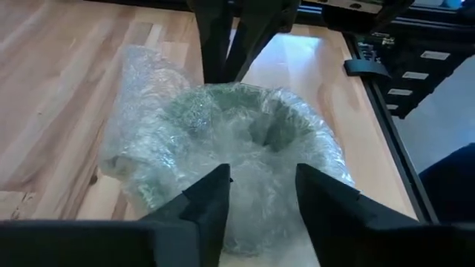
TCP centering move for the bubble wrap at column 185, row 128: 4 centimetres left / 1 centimetre up
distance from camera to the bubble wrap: 14 centimetres
